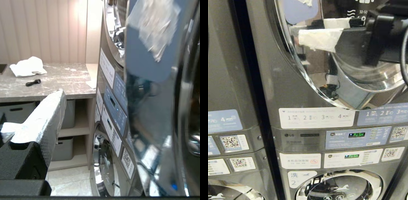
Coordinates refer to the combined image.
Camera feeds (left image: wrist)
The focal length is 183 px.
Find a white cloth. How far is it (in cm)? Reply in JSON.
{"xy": [27, 67], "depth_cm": 126.5}
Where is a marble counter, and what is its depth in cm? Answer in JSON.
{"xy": [56, 83], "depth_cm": 126.0}
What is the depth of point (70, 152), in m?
1.690
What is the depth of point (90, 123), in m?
1.451
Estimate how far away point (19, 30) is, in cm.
130.7
